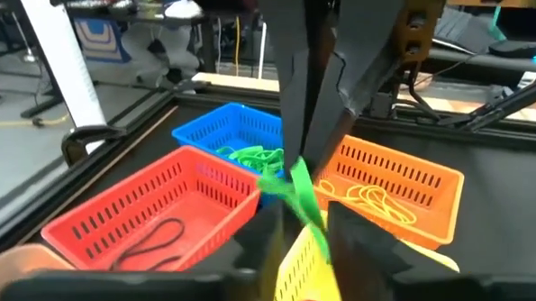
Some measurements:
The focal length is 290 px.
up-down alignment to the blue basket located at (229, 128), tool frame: down by 4 cm
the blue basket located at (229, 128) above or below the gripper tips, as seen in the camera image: above
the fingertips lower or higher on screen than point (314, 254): higher
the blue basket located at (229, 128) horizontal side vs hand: left
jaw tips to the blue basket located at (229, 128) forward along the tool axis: 32 cm
